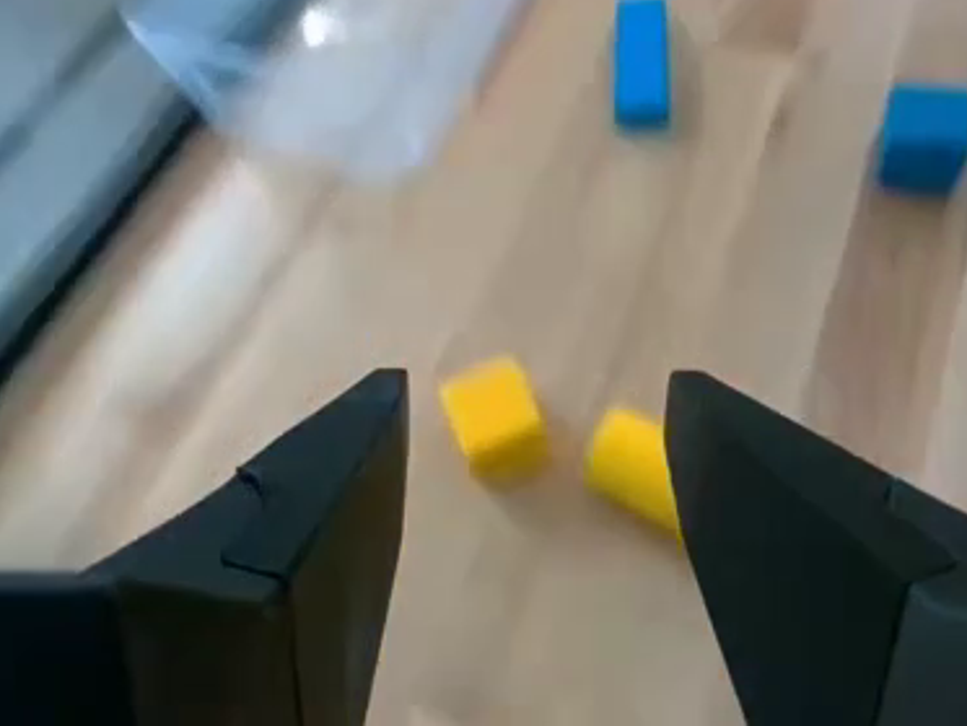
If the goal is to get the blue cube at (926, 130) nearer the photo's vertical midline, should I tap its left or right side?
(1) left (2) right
2
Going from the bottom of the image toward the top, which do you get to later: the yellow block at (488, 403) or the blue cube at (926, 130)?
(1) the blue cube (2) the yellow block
1
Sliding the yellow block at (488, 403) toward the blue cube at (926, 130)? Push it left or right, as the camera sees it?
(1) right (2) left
1
